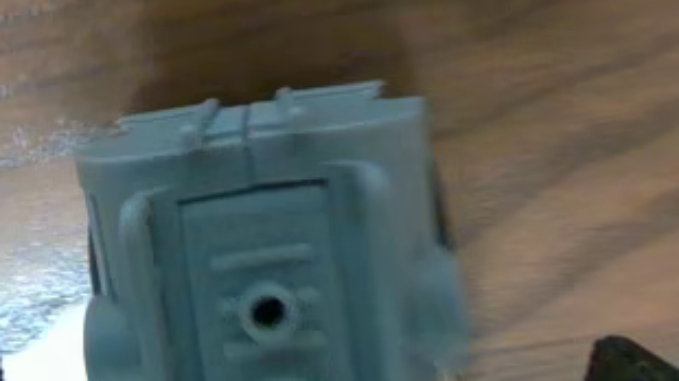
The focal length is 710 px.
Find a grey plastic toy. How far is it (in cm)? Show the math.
Location: (277, 325)
Edges: (89, 312), (461, 299)
Size in the image = √((461 - 89)² + (312 - 299)²) = 372 px
Real size ≈ 4.6 cm
Depth = focal length × real size / size in the image = 710 × 4.6 / 372 = 8.8 cm
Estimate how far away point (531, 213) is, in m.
0.156
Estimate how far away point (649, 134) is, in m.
0.156
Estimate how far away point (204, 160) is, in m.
0.084
